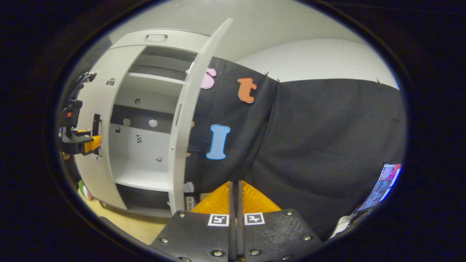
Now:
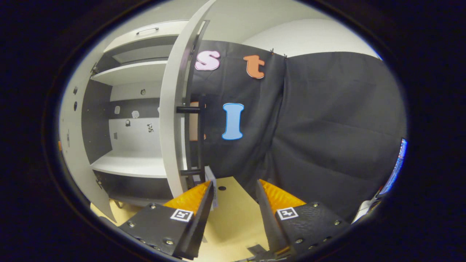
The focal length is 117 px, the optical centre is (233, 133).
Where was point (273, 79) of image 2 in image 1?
[262, 104]
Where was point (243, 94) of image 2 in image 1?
[231, 117]
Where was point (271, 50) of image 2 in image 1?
[266, 73]
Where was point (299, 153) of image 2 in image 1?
[278, 176]
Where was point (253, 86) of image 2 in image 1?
[242, 109]
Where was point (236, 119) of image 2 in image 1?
[221, 141]
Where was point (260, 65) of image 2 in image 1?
[252, 89]
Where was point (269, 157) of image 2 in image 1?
[248, 178]
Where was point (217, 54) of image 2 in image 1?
[213, 73]
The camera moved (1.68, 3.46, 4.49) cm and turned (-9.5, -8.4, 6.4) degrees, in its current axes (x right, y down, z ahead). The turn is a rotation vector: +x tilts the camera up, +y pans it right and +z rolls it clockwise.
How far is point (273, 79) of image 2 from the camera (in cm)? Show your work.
Match in image 1: (262, 104)
Lens distortion: too large to triangulate
Depth by eye ≈ 93.0 cm
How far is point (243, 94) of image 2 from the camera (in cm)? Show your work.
Match in image 1: (231, 117)
Lens distortion: too large to triangulate
Depth by eye ≈ 92.0 cm
